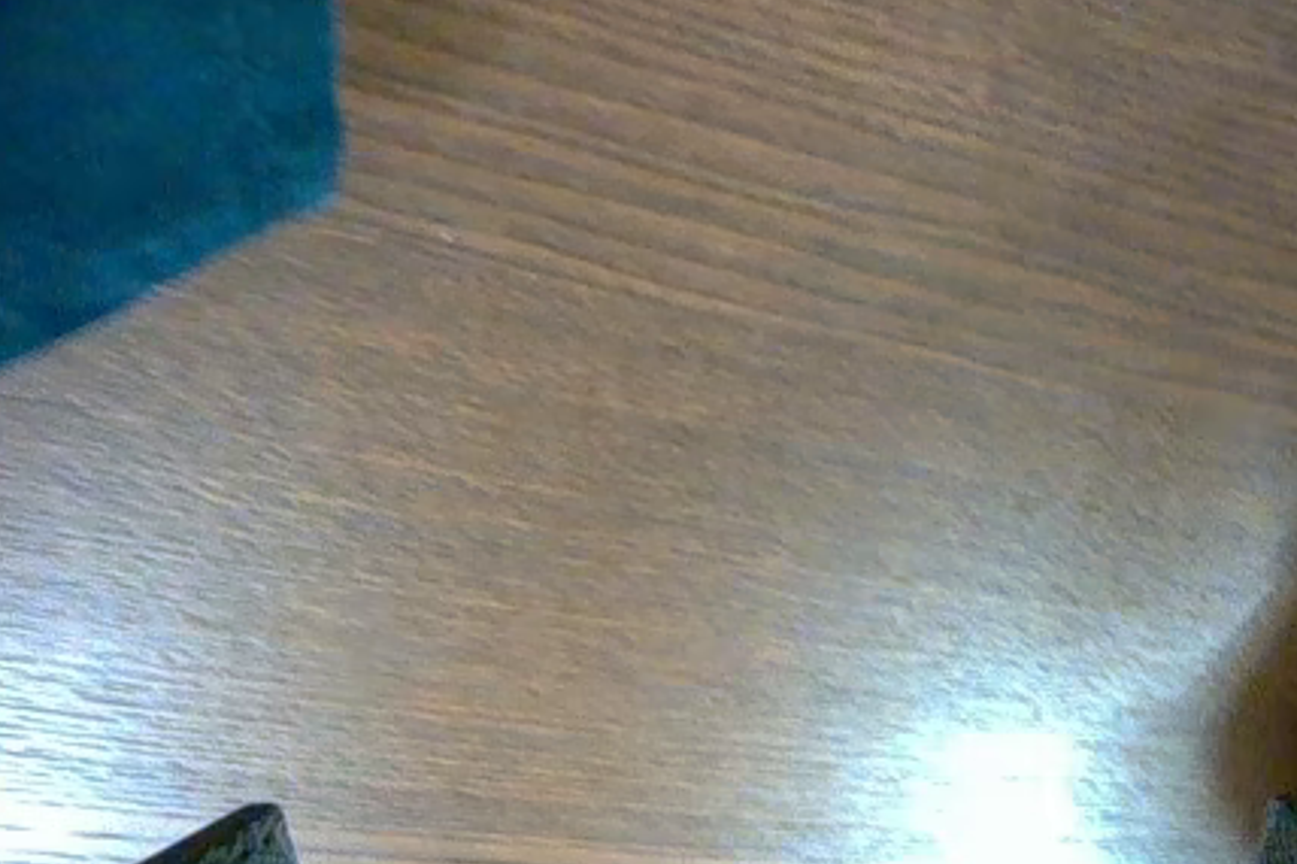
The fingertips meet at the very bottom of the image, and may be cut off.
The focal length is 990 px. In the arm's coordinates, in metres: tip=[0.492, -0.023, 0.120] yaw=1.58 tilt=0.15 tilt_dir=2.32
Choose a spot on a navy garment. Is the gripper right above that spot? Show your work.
Navy garment: at (77, 104)
Going straight down, the gripper lands at: (715, 459)
Error right in the image ≈ -0.081 m
Error up in the image ≈ 0.069 m
Image right, in the arm's axes = (cos(yaw), sin(yaw)) = (cos(1.58), sin(1.58)) = (-0.009, 1.000)
Image up, in the arm's axes = (-sin(yaw), cos(yaw)) = (-1.000, -0.009)
Move = error right × image right + error up × image up = -0.081 × (-0.009, 1.000) + 0.069 × (-1.000, -0.009) = (-0.068, -0.082) m
New position = tip + move = (0.492, -0.023) + (-0.068, -0.082) = (0.424, -0.105) m
Distance to move = √((-0.068)² + (-0.082)²) = 0.107 m
Lined up (within 0.02 m)? 0.107 ≥ 0.02, so no
